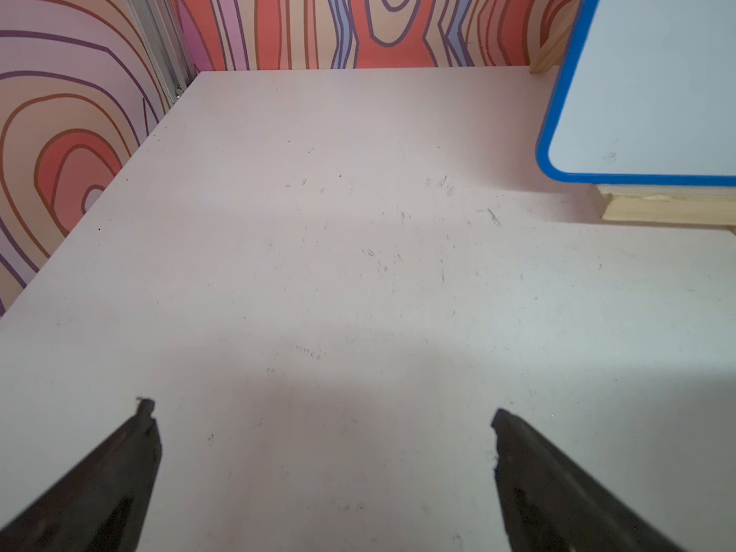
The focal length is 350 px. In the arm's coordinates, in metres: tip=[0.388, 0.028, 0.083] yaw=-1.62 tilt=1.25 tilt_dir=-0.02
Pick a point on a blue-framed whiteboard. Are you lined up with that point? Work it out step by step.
Blue-framed whiteboard: at (698, 51)
Where the gripper would land if it went straight down: (337, 497)
Gap right in the picture ≈ 0.166 m
Gap up in the picture ≈ 0.127 m
Picture right, in the arm's axes = (cos(yaw), sin(yaw)) = (cos(-1.62), sin(-1.62)) = (-0.049, -0.999)
Picture up, in the arm's axes = (-sin(yaw), cos(yaw)) = (0.999, -0.049)
Move = gap right × picture right + gap up × picture up = 0.166 × (-0.049, -0.999) + 0.127 × (0.999, -0.049) = (0.119, -0.172) m
Goal = tip + move = (0.388, 0.028) + (0.119, -0.172) = (0.507, -0.144) m
Length of the move = √(0.119² + (-0.172)²) = 0.209 m
Lined up (within 0.02 m)? 0.209 ≥ 0.02, so no
